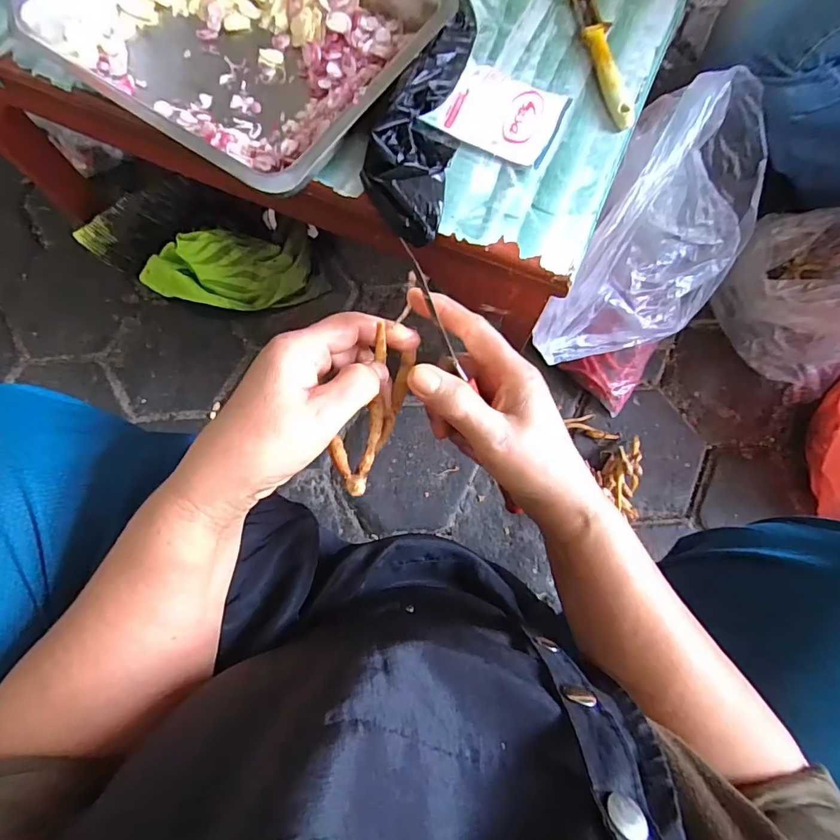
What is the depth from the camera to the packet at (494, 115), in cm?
44.5
